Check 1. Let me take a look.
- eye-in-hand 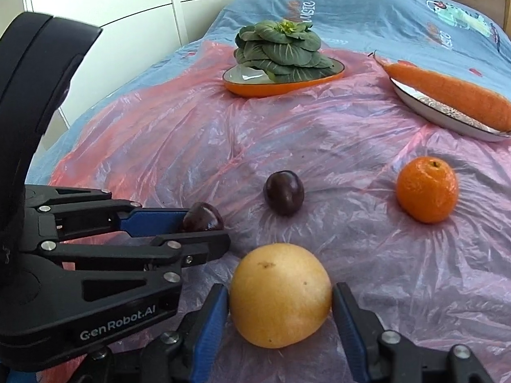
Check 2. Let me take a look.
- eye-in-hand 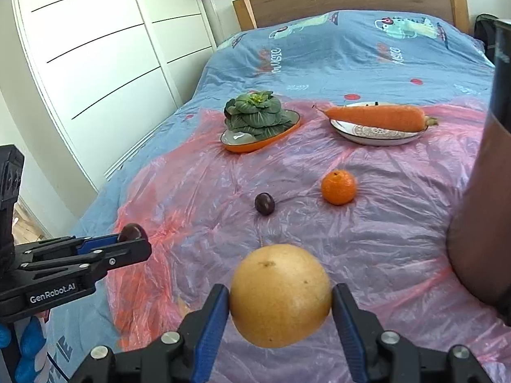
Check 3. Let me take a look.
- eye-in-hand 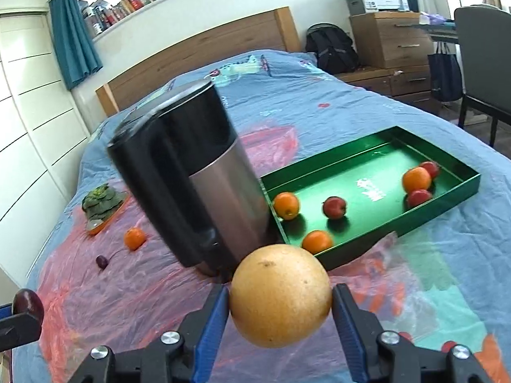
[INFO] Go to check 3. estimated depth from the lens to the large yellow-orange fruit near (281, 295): 103 millimetres
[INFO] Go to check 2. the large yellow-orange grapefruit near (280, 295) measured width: 47 millimetres
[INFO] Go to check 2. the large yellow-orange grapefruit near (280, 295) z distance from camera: 102 millimetres
